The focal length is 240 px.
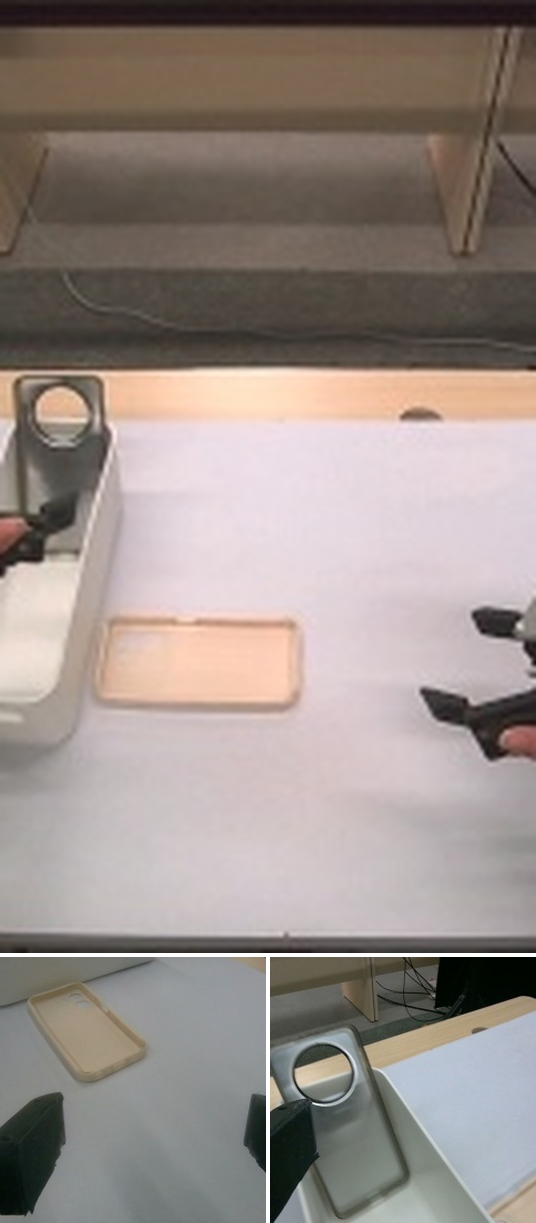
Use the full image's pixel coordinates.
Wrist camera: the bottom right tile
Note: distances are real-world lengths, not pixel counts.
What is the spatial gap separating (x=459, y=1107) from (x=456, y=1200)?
0.177 metres

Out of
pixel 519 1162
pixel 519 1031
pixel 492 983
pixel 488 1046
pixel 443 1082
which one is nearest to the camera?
pixel 519 1162

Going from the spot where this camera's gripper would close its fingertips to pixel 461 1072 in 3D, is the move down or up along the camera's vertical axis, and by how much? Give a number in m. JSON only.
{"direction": "up", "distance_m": 0.035}

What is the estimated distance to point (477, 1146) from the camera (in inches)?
11.12

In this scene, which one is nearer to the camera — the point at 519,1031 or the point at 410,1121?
the point at 410,1121

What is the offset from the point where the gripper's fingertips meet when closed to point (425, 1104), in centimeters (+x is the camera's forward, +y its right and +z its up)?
(21.6, 1.9, -1.3)

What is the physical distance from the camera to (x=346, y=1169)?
8.51 inches

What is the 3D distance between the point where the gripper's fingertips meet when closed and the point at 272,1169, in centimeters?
6.8

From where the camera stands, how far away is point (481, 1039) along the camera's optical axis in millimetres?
451

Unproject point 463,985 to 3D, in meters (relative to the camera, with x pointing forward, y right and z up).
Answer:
(1.499, 0.381, 0.658)

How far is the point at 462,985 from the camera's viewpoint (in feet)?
4.926

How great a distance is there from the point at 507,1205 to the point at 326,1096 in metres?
0.204

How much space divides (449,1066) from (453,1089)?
0.054m

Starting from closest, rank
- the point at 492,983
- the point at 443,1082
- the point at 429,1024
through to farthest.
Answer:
the point at 443,1082 < the point at 492,983 < the point at 429,1024

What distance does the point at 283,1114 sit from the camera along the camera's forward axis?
0.256 ft

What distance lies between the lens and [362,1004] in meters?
1.861

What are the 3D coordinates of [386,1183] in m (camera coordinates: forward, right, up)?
(0.233, -0.015, -0.091)

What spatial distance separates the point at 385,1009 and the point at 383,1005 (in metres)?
0.088

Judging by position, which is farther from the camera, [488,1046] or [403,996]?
[403,996]

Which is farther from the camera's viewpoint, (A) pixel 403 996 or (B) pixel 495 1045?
(A) pixel 403 996

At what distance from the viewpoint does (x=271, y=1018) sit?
73.93 inches

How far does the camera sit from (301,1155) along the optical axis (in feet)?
0.271

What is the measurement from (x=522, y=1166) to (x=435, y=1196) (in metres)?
0.124

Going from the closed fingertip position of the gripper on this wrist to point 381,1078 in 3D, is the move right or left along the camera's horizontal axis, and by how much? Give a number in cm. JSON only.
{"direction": "left", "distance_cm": 3.2}

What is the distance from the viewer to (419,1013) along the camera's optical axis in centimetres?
190.9

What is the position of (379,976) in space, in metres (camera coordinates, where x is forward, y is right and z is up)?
(2.374, -0.233, 1.121)

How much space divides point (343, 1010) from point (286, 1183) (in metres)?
2.057
